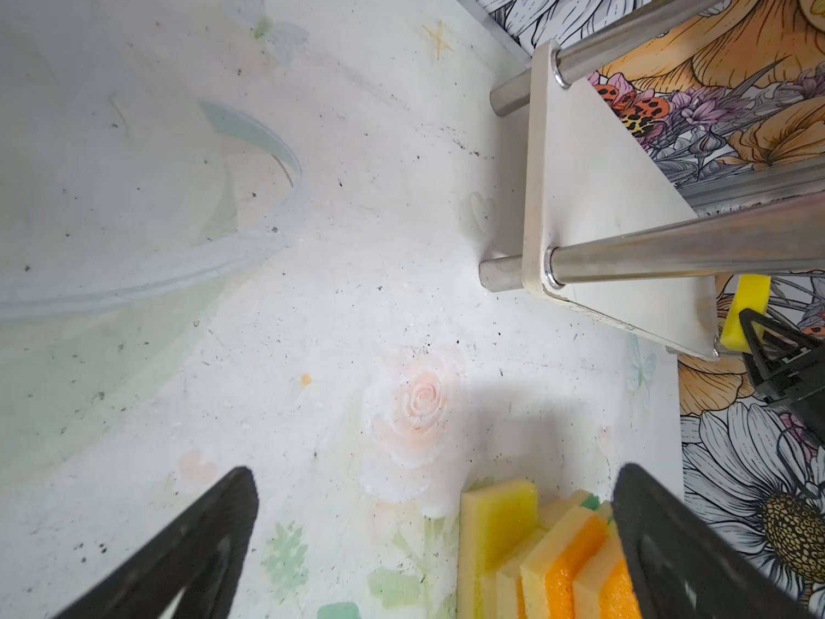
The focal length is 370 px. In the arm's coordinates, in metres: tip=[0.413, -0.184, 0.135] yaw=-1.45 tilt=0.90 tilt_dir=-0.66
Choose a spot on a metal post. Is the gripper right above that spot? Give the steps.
Metal post: at (817, 230)
Where the gripper would land: (276, 410)
Error right in the image ~ 0.165 m
Error up in the image ~ 0.079 m
Image right, in the arm's axes = (cos(yaw), sin(yaw)) = (cos(-1.45), sin(-1.45)) = (0.121, -0.993)
Image up, in the arm's axes = (-sin(yaw), cos(yaw)) = (0.993, 0.121)
Move = error right * image right + error up * image up = 0.165 * (0.121, -0.993) + 0.079 * (0.993, 0.121) = (0.098, -0.154) m
Goal = tip + move = (0.413, -0.184) + (0.098, -0.154) = (0.511, -0.338) m
Length of the move = sqrt(0.098**2 + (-0.154)**2) = 0.183 m
Lined up (within 0.02 m)? 0.183 >= 0.02, so no
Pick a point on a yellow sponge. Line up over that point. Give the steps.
Yellow sponge: at (500, 508)
Where the gripper would land: (276, 410)
Error right in the image ~ 0.152 m
Error up in the image ~ -0.081 m
Image right, in the arm's axes = (cos(yaw), sin(yaw)) = (cos(-1.45), sin(-1.45)) = (0.121, -0.993)
Image up, in the arm's axes = (-sin(yaw), cos(yaw)) = (0.993, 0.121)
Move = error right * image right + error up * image up = 0.152 * (0.121, -0.993) + (-0.081) * (0.993, 0.121) = (-0.062, -0.161) m
Goal = tip + move = (0.413, -0.184) + (-0.062, -0.161) = (0.351, -0.345) m
Length of the move = sqrt((-0.062)**2 + (-0.161)**2) = 0.173 m
Lined up before moving (within 0.02 m)? 0.173 >= 0.02, so no
